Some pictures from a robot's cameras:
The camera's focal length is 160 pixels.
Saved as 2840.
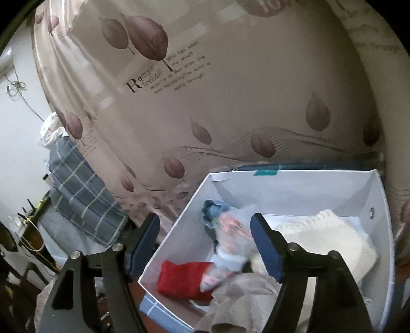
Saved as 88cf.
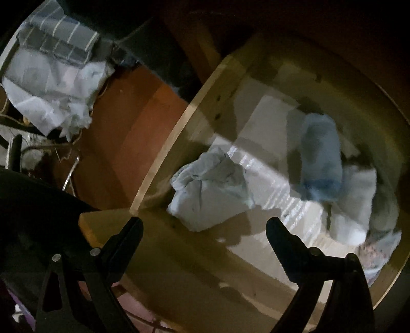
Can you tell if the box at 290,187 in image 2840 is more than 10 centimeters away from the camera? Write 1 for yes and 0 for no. 1
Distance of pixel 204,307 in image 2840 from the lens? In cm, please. 19.1 centimeters.
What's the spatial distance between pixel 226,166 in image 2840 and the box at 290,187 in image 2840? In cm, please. 27.1 centimeters.
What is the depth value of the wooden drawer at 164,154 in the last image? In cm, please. 14.3 centimeters.
